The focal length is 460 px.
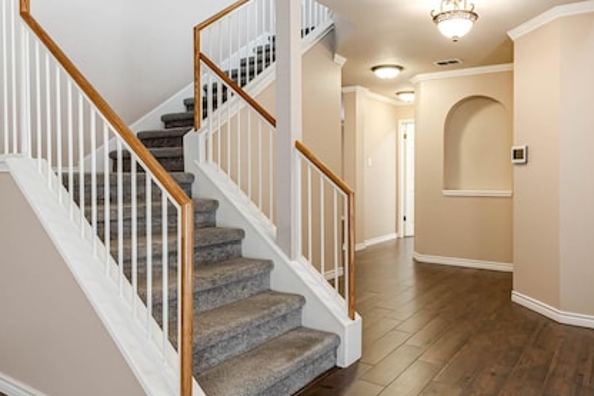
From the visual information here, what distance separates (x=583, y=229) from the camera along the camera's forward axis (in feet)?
11.1

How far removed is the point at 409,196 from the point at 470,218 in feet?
8.43

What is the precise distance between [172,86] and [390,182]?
4.11 m

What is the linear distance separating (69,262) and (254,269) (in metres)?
1.12

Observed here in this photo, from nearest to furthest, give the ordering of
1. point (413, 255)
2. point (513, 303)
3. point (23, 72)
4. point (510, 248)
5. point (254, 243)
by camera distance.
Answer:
point (23, 72)
point (254, 243)
point (513, 303)
point (510, 248)
point (413, 255)

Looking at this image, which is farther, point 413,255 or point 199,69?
point 413,255

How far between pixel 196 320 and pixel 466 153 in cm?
443

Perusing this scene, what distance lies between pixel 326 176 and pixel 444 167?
3.25 m

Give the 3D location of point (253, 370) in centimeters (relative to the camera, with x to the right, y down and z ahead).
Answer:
(-21, 88, 249)

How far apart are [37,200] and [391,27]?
9.66 ft

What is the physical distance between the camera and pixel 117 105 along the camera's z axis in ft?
14.7

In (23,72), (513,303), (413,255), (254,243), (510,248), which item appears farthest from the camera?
(413,255)

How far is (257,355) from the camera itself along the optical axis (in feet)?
8.78

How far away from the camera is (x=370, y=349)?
10.6 ft

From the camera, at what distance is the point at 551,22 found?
11.2 feet

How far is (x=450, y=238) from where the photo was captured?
576cm

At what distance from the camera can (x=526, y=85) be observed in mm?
3820

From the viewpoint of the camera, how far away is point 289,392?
263cm

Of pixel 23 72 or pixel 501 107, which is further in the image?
pixel 501 107

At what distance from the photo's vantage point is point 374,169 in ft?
23.7

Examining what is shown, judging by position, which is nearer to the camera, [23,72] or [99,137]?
[23,72]

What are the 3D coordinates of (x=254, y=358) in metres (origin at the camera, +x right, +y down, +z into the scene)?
(-0.21, 0.87, 2.64)

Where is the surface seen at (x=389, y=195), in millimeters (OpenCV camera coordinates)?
(1583, -52, 7711)
